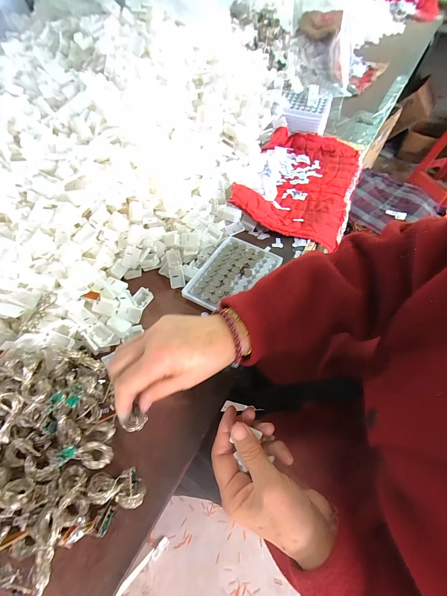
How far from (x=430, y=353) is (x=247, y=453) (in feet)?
0.616

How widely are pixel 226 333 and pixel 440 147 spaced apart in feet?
6.488

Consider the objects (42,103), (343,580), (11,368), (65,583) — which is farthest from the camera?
(42,103)

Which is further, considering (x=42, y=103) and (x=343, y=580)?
(x=42, y=103)

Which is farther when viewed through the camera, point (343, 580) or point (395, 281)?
point (395, 281)

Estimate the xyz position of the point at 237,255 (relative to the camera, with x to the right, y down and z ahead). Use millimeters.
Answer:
(21, -59, 388)

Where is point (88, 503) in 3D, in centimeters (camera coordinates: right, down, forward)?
(-11.8, 18.2, 21.2)

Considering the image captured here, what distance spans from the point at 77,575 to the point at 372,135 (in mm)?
909

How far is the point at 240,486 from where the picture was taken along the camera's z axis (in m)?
0.209

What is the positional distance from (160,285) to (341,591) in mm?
351

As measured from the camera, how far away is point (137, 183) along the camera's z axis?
1.263ft

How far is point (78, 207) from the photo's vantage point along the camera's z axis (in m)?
0.360

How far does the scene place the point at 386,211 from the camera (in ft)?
2.726

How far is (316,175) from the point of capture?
1.734ft

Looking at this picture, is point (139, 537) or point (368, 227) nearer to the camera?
point (139, 537)

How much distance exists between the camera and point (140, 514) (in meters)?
0.216

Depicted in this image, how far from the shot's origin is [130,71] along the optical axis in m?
0.465

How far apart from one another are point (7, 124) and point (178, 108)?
274 mm

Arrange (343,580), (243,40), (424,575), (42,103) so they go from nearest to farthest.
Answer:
1. (424,575)
2. (343,580)
3. (42,103)
4. (243,40)

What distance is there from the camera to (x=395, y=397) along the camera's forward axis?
0.779 feet

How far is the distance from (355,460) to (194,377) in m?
0.231

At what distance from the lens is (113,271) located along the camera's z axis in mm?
348

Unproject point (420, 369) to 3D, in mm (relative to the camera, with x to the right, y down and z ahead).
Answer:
(186, 69, 231)
